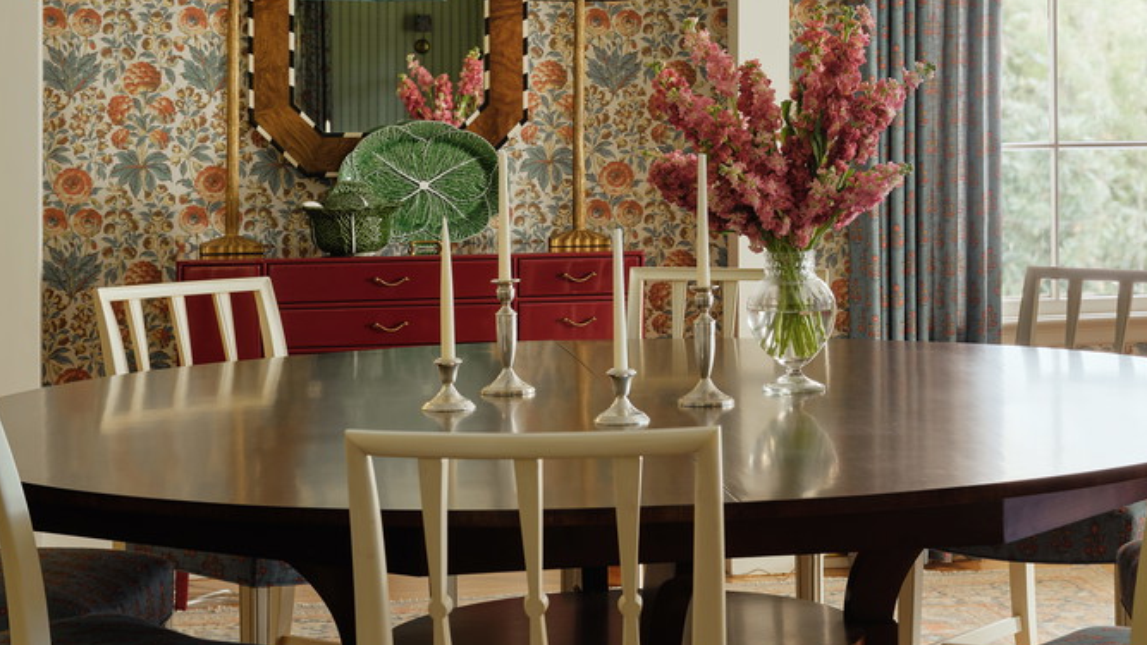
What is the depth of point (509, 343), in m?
3.301
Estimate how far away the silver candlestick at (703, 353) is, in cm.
325.0
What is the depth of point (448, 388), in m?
3.197
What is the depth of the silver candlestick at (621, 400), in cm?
305.7
